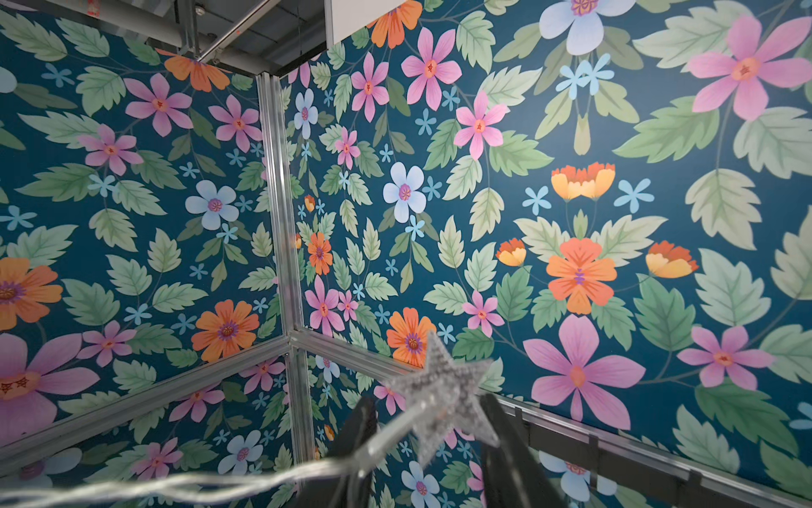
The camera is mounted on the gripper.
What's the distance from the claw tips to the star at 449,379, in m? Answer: Around 0.017m.
